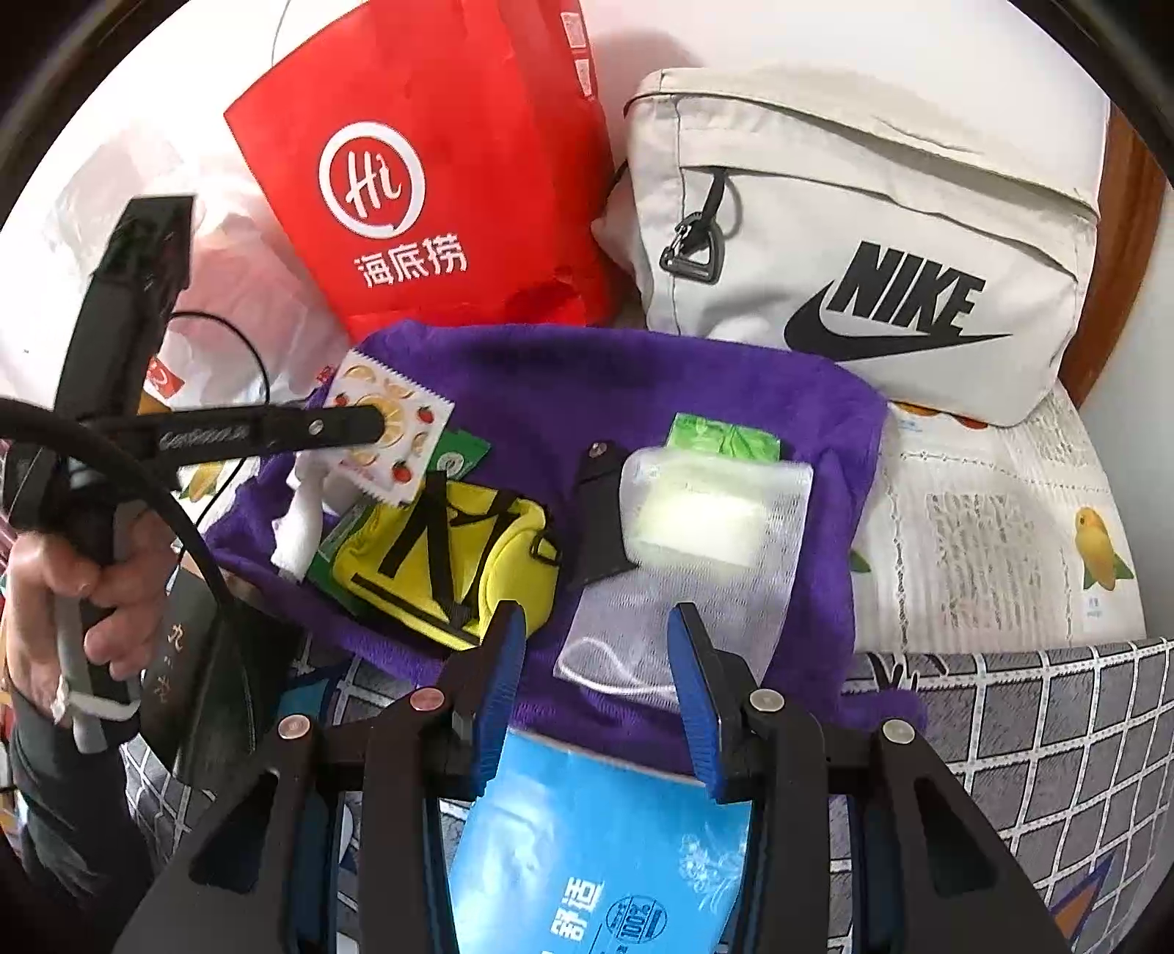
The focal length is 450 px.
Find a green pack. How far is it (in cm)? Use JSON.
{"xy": [723, 441], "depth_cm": 20.4}
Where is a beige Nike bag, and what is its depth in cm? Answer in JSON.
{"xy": [866, 221], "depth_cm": 16.4}
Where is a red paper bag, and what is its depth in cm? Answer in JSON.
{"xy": [441, 162], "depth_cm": 18.6}
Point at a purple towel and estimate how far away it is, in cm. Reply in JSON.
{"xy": [661, 382], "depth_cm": 25.2}
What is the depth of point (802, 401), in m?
0.210
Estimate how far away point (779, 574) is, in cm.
15.9
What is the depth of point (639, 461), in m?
0.196
